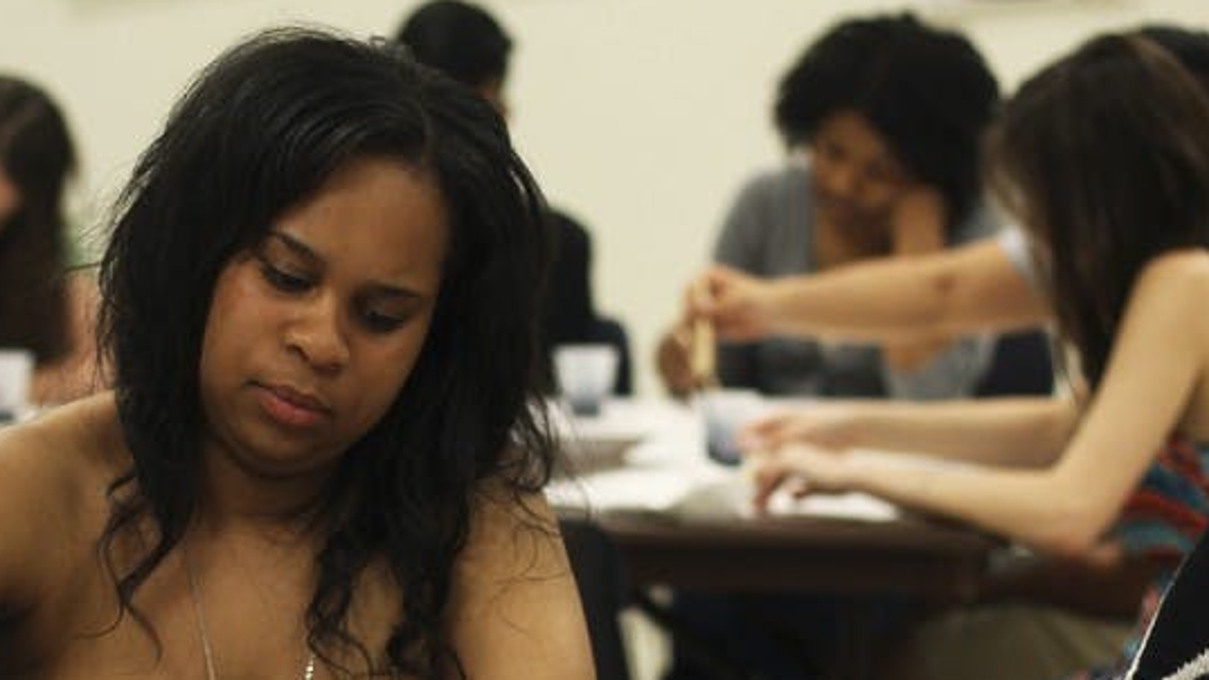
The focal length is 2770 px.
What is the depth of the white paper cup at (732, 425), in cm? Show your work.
Endpoints: (733, 390), (733, 466)
Physical size: about 11.1 cm
Size in the image = 466 - 390 = 76 px
Depth = focal length * physical size / size in the image = 2770 * 11.1 / 76 = 404.6 cm
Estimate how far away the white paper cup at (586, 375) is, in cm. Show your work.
Endpoints: (586, 344), (586, 417)
Physical size: about 12.7 cm
Size in the image = 417 - 344 = 73 px
Depth = focal length * physical size / size in the image = 2770 * 12.7 / 73 = 481.9 cm
